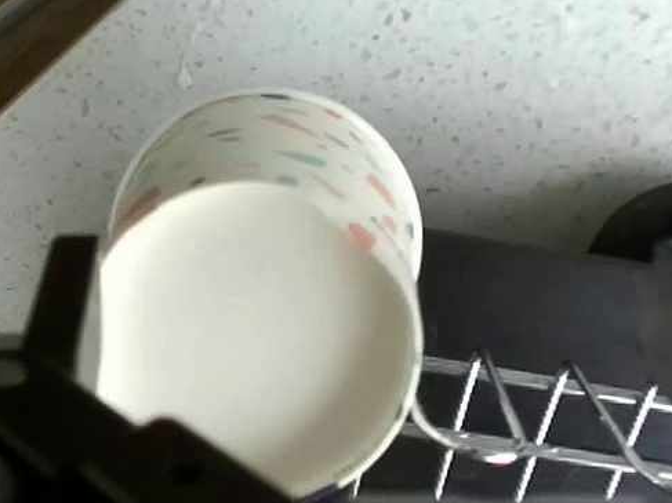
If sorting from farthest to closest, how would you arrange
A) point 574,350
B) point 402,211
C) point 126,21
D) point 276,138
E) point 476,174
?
point 476,174 > point 126,21 > point 574,350 > point 402,211 > point 276,138

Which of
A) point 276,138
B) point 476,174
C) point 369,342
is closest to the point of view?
point 369,342

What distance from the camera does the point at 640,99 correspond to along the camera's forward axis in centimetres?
36.9

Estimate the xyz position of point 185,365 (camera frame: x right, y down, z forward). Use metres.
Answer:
(-0.028, 0.021, 0.188)

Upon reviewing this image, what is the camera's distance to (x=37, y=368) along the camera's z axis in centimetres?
11.4

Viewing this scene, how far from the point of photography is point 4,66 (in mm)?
1243

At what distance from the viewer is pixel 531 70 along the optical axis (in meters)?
0.363

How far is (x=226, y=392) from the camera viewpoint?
19.0 centimetres

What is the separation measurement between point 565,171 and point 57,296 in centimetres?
27.8

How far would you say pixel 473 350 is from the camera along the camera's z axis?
317 millimetres

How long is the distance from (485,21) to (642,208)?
0.278 ft

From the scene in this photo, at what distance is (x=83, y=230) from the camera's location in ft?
1.277

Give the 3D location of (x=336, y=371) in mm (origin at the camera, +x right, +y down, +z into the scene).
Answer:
(0, 22, 189)

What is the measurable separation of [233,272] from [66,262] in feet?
0.155

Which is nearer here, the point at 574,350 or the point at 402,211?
the point at 402,211

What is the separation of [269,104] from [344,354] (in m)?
0.096

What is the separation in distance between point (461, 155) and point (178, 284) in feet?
0.692

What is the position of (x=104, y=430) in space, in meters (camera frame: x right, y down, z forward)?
(-0.022, 0.017, 0.097)

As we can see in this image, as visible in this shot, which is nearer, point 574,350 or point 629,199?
point 574,350

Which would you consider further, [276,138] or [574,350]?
[574,350]

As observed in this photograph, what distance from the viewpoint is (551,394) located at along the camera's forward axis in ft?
1.030

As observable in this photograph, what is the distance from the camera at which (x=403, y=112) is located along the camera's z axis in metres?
0.369
